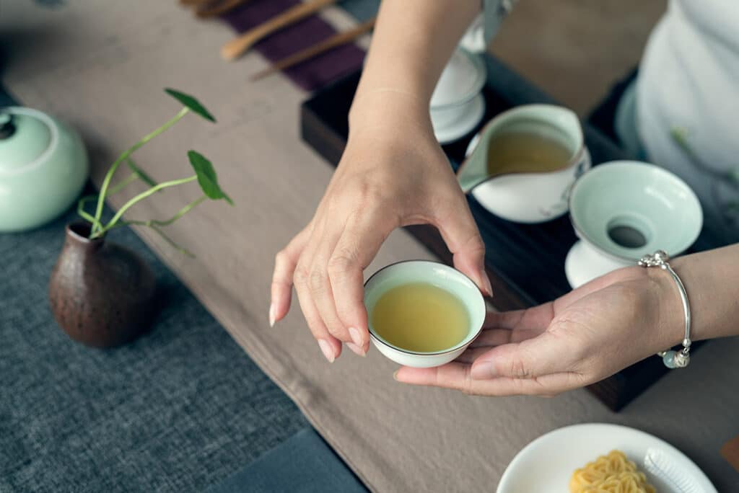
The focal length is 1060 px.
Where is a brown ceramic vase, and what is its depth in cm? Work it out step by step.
Position in the image: (100, 290)
Edges: (66, 227), (128, 341)
Size in the image = sqrt((128 - 66)^2 + (341 - 227)^2) = 130 px
Physical size: about 8.7 cm
Depth = focal length * physical size / size in the image = 1060 * 8.7 / 130 = 70.9 cm
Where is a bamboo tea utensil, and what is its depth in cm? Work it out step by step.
Position in the image: (317, 48)
Edges: (251, 79), (374, 23)
Size in the image = sqrt((374 - 251)^2 + (79 - 23)^2) = 135 px
Physical size: about 12.0 cm
Depth = focal length * physical size / size in the image = 1060 * 12.0 / 135 = 94.2 cm
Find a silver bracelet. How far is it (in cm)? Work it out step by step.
Position in the image: (685, 350)
Edges: (660, 250), (683, 367)
Size in the image = sqrt((683 - 660)^2 + (367 - 250)^2) = 119 px
Physical size: about 7.5 cm
Depth = focal length * physical size / size in the image = 1060 * 7.5 / 119 = 66.8 cm
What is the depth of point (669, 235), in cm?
72.8
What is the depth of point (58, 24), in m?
0.972
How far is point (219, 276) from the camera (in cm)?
77.6
